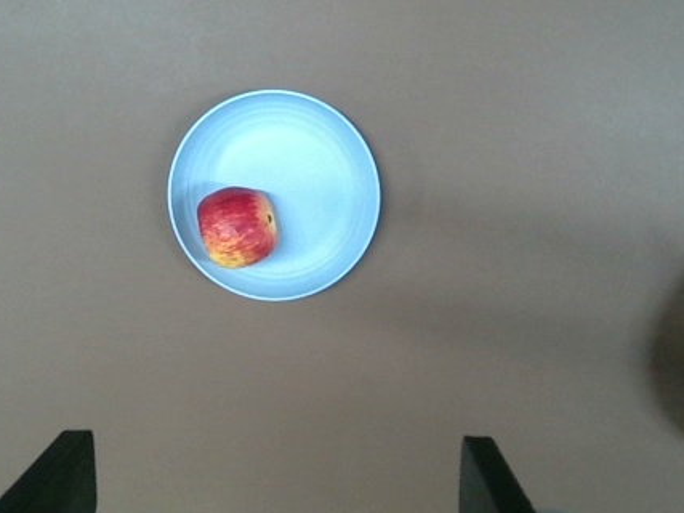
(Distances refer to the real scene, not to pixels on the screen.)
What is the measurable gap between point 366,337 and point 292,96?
252 millimetres

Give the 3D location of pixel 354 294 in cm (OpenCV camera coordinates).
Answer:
(1.2, 3.8, 63.3)

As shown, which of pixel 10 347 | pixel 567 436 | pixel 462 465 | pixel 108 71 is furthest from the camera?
pixel 567 436

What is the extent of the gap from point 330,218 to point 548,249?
0.221 m

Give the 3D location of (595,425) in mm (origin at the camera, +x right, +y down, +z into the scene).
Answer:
(269, 180, 676)

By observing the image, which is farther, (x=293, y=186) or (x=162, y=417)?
(x=162, y=417)

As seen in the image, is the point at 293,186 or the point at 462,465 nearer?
the point at 462,465

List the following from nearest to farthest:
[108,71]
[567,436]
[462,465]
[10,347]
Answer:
[462,465], [108,71], [10,347], [567,436]

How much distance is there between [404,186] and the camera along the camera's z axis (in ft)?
1.998

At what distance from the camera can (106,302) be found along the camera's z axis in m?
0.627

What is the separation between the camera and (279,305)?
0.633 m

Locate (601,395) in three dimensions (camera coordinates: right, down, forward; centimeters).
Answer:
(27.3, 14.6, 66.8)

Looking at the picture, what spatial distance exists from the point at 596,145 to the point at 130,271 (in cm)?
47.7

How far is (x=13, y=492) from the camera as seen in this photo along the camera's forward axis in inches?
4.64

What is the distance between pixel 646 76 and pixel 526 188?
152 millimetres

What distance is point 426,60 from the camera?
58.1cm

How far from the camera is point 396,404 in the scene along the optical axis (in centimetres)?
66.3

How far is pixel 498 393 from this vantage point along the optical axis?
2.177 feet

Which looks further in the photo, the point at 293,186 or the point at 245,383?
the point at 245,383

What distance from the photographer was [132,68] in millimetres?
574

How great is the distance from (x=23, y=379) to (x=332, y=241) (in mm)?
360

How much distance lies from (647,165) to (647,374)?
21.9 centimetres

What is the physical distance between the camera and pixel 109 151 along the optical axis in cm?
59.1
